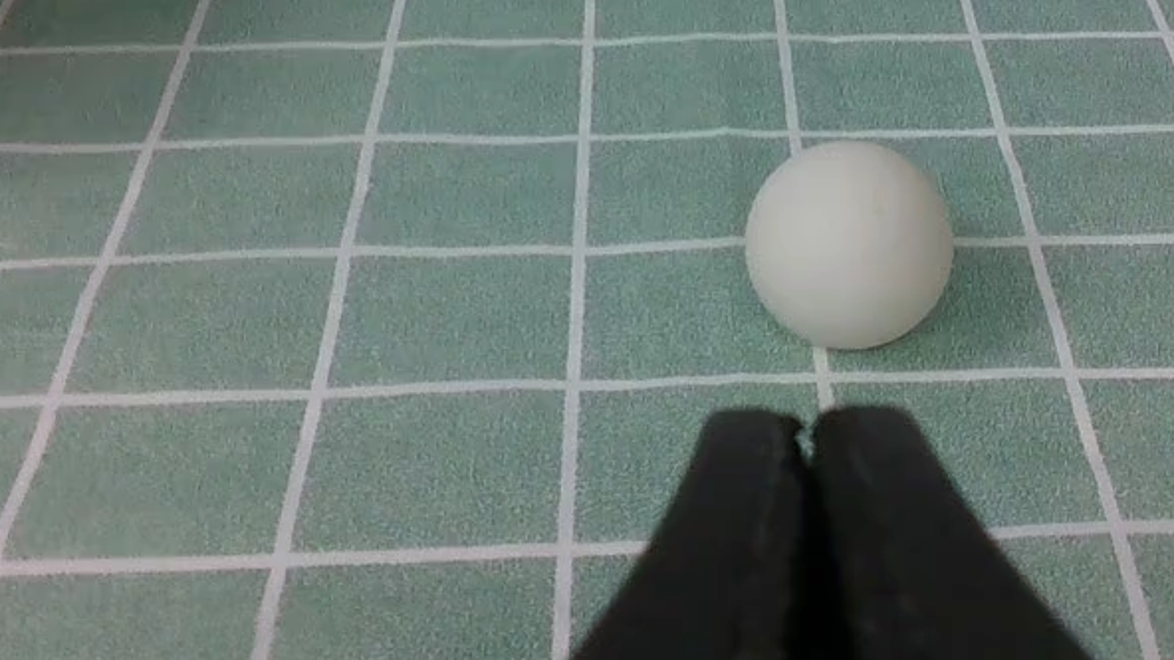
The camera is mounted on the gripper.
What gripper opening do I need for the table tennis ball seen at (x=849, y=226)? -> 4.0 cm.
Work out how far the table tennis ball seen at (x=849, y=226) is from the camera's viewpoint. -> 34.0 cm.
